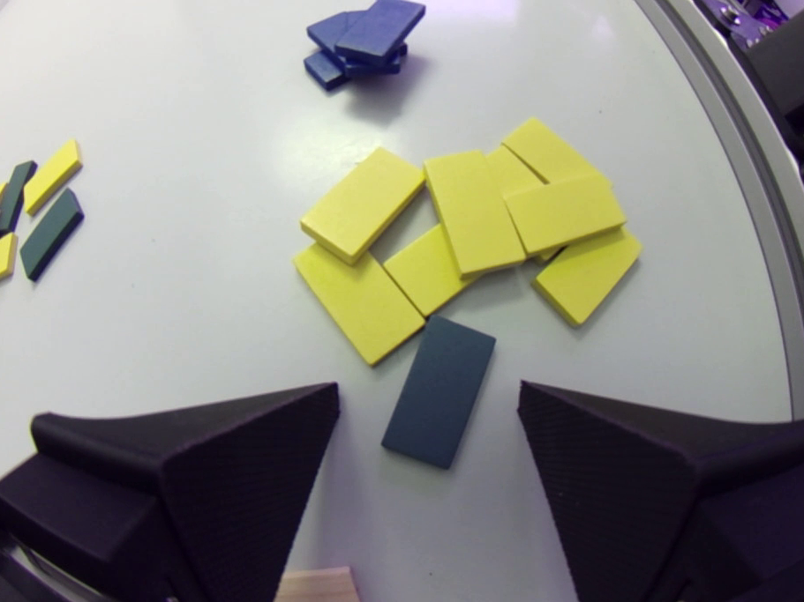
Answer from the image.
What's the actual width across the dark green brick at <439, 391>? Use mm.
21mm
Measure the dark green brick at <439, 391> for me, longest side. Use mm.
42mm
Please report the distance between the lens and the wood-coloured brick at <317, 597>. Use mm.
92mm
